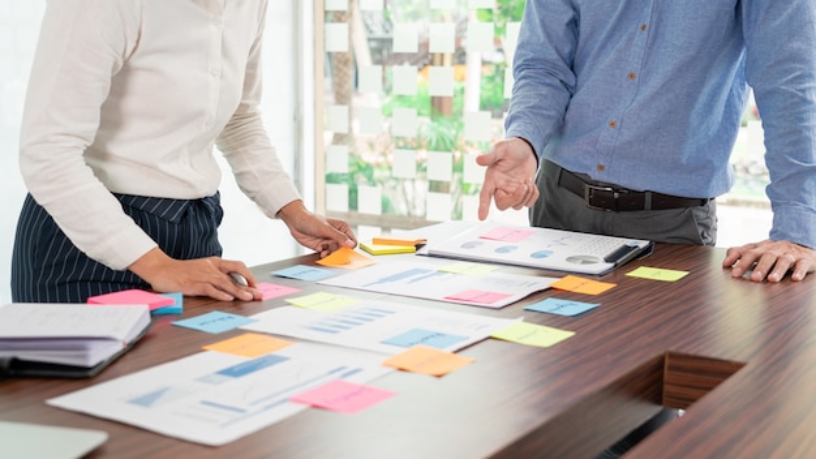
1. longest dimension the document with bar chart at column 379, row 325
roughly 31 centimetres
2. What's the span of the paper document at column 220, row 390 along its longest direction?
roughly 34 centimetres
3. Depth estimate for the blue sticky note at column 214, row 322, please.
roughly 167 centimetres
